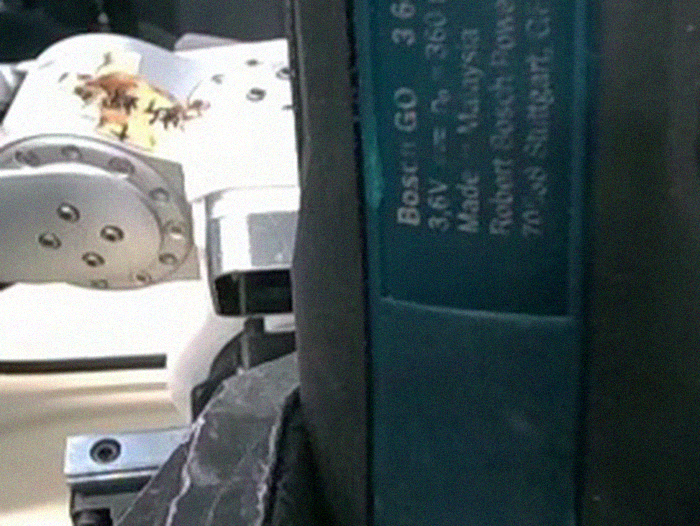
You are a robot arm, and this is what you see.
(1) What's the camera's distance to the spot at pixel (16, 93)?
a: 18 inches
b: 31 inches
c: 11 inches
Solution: c
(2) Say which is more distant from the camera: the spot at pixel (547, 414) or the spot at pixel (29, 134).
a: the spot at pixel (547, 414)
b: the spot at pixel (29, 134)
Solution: b
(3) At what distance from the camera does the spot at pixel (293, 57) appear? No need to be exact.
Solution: 3 inches.
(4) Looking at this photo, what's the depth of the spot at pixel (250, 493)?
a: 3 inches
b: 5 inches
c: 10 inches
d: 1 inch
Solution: a
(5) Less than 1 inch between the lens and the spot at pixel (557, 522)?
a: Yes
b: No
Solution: b
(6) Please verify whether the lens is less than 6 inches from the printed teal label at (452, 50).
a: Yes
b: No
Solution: a
